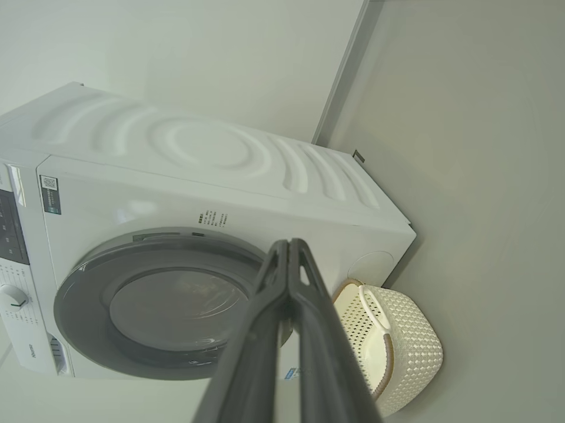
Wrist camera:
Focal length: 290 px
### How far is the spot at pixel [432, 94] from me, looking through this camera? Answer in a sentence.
Along the camera's viewing axis, the spot at pixel [432, 94] is 683 millimetres out.

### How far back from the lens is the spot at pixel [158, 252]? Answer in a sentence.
The distance from the camera to the spot at pixel [158, 252] is 485 millimetres.

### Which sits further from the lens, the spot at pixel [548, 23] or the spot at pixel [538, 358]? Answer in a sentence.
Of the pair the spot at pixel [538, 358] and the spot at pixel [548, 23], the one farther out is the spot at pixel [548, 23].

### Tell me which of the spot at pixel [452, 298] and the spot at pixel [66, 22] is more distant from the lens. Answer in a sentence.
Ranking the spot at pixel [452, 298] and the spot at pixel [66, 22] by depth, the farther comes out as the spot at pixel [66, 22].

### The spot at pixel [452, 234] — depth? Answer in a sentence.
The z-distance from the camera to the spot at pixel [452, 234] is 557 millimetres.

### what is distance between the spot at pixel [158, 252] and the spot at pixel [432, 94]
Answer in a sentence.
Measured in 3D, the distance from the spot at pixel [158, 252] to the spot at pixel [432, 94] is 692 millimetres.

